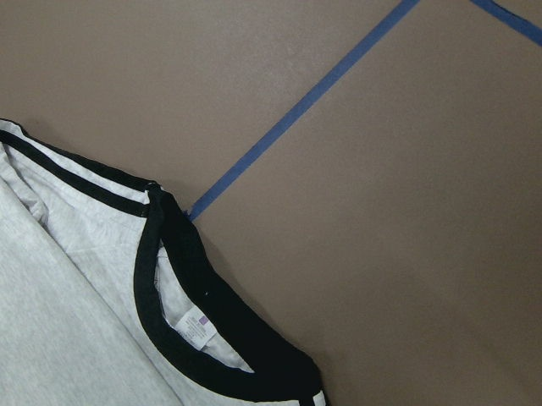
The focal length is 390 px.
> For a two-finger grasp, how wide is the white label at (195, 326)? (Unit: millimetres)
26 mm
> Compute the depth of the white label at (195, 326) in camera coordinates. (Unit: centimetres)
Roughly 28.3 cm from the viewpoint.
